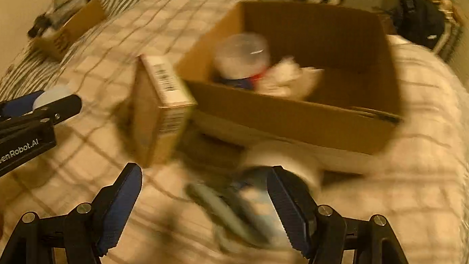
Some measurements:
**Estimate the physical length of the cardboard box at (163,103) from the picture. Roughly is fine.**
~111 millimeters

